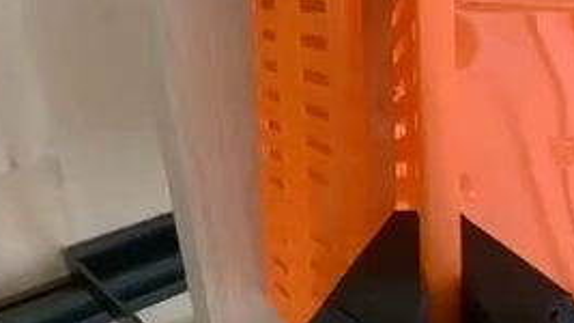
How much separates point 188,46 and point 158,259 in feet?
0.569

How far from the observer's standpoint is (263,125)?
177mm

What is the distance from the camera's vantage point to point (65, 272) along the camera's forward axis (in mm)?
313

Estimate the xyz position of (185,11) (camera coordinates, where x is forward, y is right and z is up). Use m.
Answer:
(0.167, -0.024, 0.036)

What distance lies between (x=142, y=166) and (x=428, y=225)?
0.251m

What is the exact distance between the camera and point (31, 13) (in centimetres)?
28.4

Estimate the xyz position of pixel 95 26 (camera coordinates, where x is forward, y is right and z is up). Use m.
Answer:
(0.299, -0.080, 0.057)

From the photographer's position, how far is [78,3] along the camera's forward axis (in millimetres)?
294

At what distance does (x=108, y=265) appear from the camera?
1.030 feet

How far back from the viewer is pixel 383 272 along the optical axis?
0.281 feet

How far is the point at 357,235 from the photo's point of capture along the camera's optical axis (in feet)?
0.434

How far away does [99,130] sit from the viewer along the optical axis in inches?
12.16

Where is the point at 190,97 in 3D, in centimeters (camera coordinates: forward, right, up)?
(17.2, -2.3, 1.6)

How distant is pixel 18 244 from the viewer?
29.8 centimetres
